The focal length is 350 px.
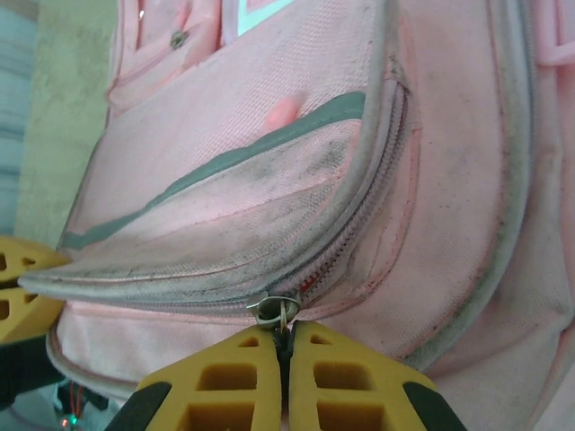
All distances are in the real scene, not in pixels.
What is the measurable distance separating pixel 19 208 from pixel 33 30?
32.1 centimetres

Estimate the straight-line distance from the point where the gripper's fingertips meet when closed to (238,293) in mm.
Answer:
23

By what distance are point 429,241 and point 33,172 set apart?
25.98 inches

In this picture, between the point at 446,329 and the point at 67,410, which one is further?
the point at 67,410

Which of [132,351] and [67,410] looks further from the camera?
[67,410]

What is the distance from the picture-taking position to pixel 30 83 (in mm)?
631

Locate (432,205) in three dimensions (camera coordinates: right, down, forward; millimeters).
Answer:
(52, -3, 127)

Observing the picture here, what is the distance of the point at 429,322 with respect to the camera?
117 mm

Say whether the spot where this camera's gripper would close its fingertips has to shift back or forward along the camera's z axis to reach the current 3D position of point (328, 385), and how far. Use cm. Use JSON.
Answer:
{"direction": "back", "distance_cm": 2.0}

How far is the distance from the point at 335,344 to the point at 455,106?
0.349ft

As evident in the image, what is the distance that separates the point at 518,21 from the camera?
0.13 metres

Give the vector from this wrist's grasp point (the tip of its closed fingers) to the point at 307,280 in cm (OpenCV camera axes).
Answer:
(0.4, -1.6, 1.0)

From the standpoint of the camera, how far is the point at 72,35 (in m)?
0.52

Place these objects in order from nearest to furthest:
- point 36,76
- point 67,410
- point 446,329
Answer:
point 446,329
point 67,410
point 36,76

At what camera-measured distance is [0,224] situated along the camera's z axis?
0.62 metres

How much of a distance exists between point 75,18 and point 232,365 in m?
0.63

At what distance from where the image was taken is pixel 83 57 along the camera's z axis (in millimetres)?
496

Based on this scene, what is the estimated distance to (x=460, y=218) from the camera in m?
0.12

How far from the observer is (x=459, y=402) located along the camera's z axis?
0.414 feet

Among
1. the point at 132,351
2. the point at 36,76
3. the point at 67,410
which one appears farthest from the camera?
the point at 36,76

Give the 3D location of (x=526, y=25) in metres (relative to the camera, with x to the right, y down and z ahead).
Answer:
(0.091, -0.073, 0.134)

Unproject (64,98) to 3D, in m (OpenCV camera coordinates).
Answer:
(-0.339, -0.175, 0.524)

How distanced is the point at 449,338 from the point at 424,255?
0.094ft

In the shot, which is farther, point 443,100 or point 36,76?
point 36,76

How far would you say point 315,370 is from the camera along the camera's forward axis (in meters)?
0.07

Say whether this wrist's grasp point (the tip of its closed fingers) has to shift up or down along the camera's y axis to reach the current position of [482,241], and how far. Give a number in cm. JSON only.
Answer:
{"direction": "up", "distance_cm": 2.6}
